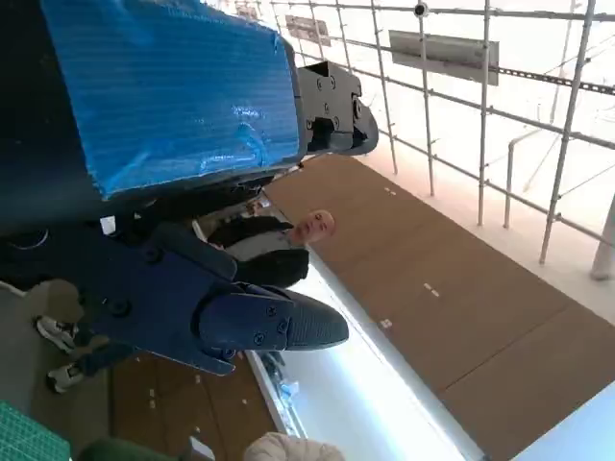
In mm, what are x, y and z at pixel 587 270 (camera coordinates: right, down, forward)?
(1874, 250, 2486)

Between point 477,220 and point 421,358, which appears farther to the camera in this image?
point 477,220

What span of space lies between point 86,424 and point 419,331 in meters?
1.757

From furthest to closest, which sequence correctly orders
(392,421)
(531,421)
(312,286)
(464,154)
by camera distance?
(464,154) > (312,286) > (392,421) > (531,421)

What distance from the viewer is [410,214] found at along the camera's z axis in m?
2.668

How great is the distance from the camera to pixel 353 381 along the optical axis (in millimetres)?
2127

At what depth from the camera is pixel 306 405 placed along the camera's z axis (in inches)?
83.18

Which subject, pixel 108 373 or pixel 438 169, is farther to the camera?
pixel 438 169

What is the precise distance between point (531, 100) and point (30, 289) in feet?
11.030

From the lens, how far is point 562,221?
8.573 ft

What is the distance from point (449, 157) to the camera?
3.569 metres

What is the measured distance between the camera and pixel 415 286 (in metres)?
2.193

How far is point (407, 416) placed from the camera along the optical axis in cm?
189.7

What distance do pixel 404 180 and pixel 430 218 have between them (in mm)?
1390

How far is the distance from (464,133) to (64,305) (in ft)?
10.959

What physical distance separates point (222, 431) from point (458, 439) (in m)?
1.107

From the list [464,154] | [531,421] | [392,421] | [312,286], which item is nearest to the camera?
[531,421]

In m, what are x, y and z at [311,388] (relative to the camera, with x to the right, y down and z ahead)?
(0.032, 0.902, 2.178)

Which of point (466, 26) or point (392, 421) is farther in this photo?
point (466, 26)

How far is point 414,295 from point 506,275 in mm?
508

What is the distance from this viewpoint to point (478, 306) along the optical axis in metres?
1.971

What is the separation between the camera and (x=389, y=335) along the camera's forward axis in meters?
2.014

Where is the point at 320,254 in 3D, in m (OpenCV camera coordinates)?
(0.099, 0.148, 2.654)
